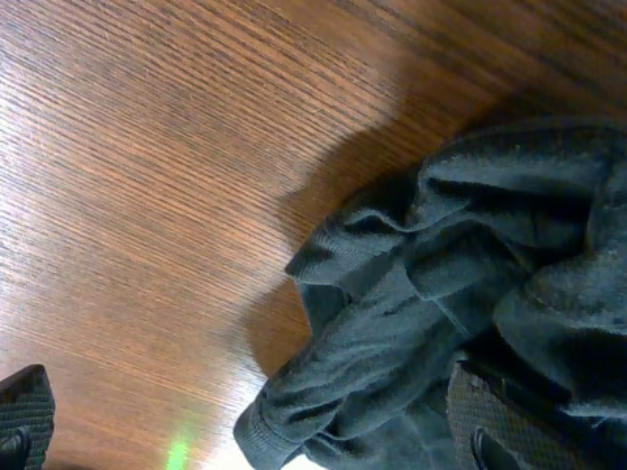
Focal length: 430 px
With the gripper as reference, the grey cotton garment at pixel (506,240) sits to the right.
In the pointing direction, the distance still to close between the jaws and the grey cotton garment is 0.030 metres.
In the wrist camera image, pointing straight at the grey cotton garment requires the gripper to move up.
